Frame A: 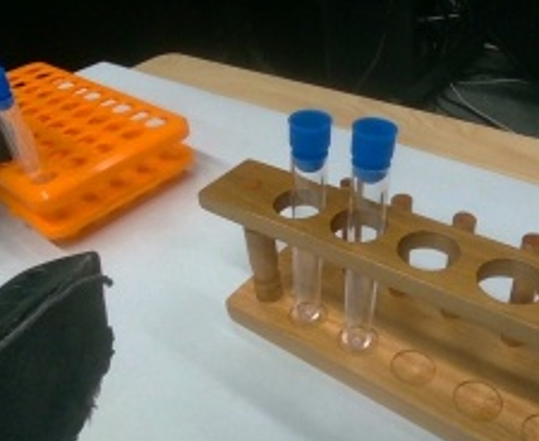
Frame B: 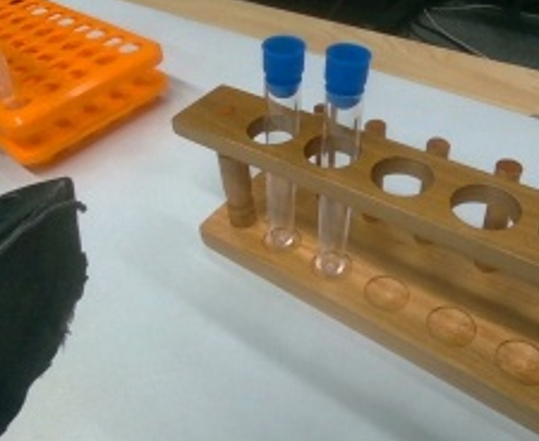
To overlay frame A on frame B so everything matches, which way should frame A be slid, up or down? up
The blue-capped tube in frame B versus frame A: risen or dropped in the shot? risen
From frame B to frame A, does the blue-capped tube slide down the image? yes
